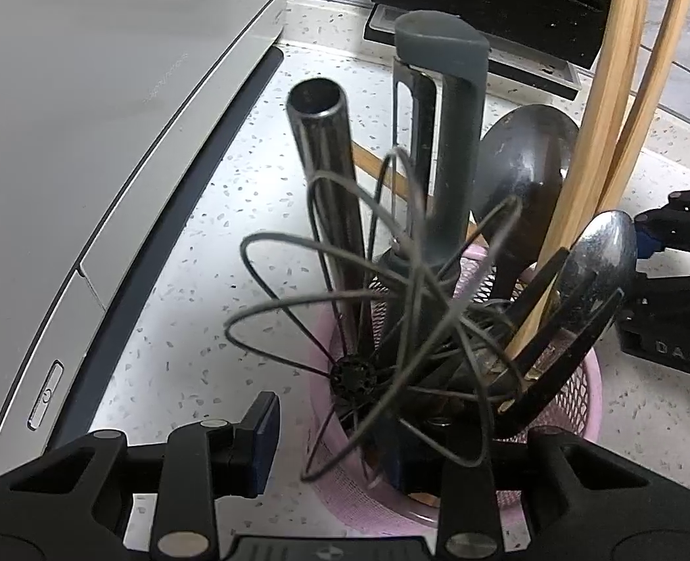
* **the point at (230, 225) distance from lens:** 10.8in
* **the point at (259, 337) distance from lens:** 9.4in
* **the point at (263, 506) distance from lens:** 7.7in
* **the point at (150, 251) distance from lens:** 9.9in
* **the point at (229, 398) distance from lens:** 8.7in
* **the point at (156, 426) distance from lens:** 8.2in
